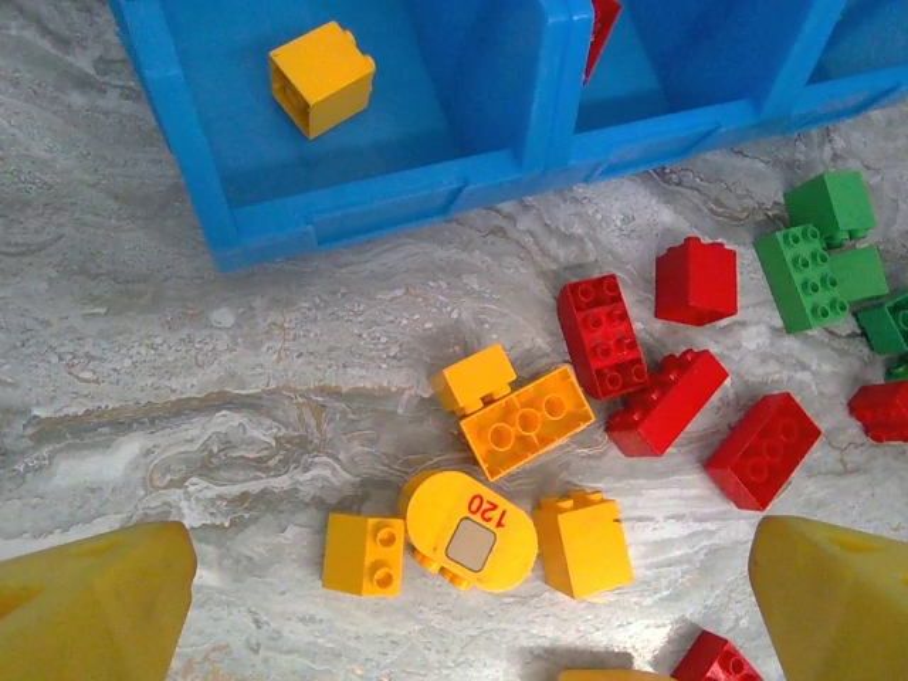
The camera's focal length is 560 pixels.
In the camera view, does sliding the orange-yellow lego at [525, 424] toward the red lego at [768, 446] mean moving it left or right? Right
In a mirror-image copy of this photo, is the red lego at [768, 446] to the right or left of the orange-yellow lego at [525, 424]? Left
